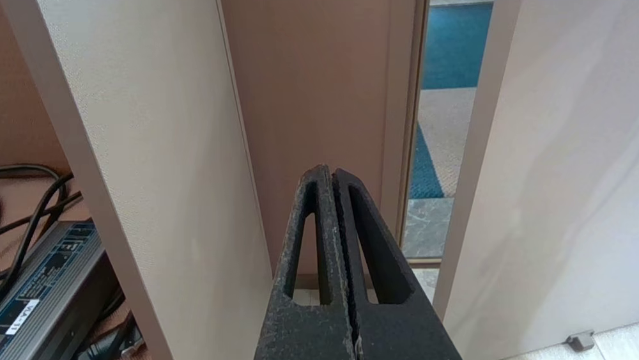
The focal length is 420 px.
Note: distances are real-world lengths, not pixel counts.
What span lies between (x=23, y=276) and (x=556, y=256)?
0.739 m

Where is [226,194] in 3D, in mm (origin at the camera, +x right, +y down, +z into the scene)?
(-135, 20, 581)

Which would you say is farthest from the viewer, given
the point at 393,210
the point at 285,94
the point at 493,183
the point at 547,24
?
the point at 393,210

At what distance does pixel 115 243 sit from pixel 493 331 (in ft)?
2.236

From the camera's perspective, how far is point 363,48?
27.00 inches

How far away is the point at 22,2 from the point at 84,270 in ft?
0.965

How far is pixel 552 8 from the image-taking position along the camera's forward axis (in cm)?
45.1

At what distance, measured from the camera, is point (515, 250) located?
25.13 inches

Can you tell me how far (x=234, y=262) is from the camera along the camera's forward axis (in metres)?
0.601

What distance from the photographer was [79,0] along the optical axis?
0.857 feet

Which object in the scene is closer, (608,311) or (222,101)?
(222,101)

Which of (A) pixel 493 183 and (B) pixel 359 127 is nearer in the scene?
(A) pixel 493 183

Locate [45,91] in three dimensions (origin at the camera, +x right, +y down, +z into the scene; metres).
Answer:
(-0.171, -0.055, 0.244)

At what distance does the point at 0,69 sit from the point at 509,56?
677 mm

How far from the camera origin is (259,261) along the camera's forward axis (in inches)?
30.92

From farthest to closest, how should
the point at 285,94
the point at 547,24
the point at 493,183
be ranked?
the point at 285,94, the point at 493,183, the point at 547,24

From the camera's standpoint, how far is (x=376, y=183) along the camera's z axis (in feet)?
2.828

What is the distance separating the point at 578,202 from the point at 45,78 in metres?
0.658

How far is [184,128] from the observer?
0.436 metres

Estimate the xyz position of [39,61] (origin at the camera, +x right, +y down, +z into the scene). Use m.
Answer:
(-0.169, -0.072, 0.236)

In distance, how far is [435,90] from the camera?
1.756 metres

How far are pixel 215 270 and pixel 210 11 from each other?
0.350m

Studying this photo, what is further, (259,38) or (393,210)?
(393,210)
